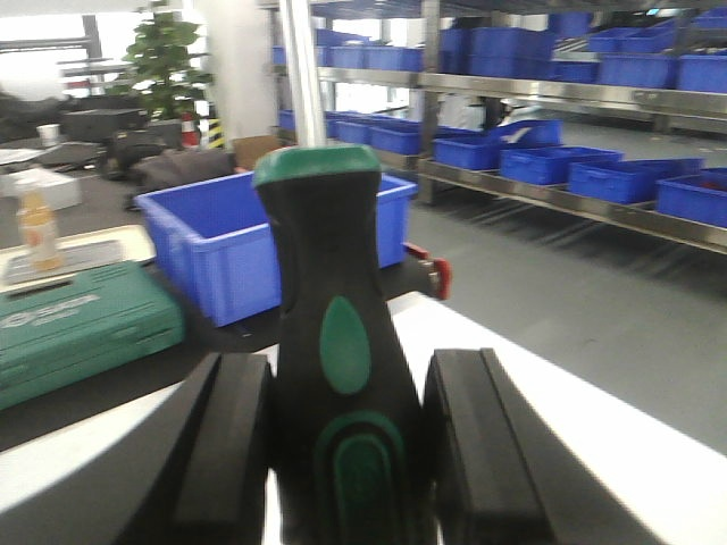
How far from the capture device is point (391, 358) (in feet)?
0.345

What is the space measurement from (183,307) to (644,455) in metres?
0.780

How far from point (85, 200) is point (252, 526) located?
1838 millimetres

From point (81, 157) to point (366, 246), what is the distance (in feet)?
7.594

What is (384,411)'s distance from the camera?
0.101 meters

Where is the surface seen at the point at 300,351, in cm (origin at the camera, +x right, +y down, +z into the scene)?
(-1.0, 1.9, 10.4)

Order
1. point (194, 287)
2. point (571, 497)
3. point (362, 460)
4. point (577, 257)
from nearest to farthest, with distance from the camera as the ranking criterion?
point (571, 497) → point (362, 460) → point (194, 287) → point (577, 257)

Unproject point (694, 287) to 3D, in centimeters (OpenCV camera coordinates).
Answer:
(154.2, 17.7, 255.5)

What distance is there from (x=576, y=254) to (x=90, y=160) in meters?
2.341

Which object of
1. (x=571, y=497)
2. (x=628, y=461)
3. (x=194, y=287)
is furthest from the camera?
(x=194, y=287)

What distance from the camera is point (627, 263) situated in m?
2.822

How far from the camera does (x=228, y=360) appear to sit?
106mm

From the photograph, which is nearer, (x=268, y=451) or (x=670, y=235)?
(x=268, y=451)

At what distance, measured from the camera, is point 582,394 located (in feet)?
2.735

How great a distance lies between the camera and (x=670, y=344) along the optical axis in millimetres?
2149

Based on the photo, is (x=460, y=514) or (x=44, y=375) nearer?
(x=460, y=514)

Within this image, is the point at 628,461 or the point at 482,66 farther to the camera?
the point at 482,66

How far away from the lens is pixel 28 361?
0.804 meters

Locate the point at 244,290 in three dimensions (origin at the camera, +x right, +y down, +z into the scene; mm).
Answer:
(-189, 73, 985)

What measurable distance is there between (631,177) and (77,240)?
231.3cm

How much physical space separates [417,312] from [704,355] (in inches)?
61.12

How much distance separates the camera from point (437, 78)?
3266 millimetres

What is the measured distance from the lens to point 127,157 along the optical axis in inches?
77.49
